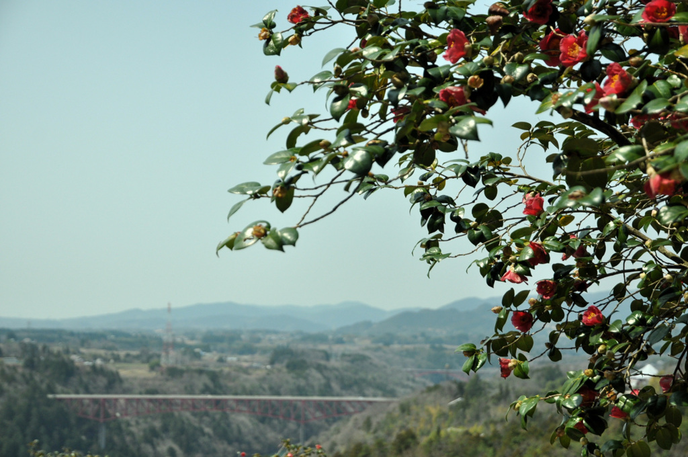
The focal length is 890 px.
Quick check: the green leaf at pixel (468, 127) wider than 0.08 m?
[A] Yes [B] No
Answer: [B]
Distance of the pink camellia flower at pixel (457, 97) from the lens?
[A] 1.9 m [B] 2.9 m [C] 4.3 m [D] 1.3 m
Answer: [D]
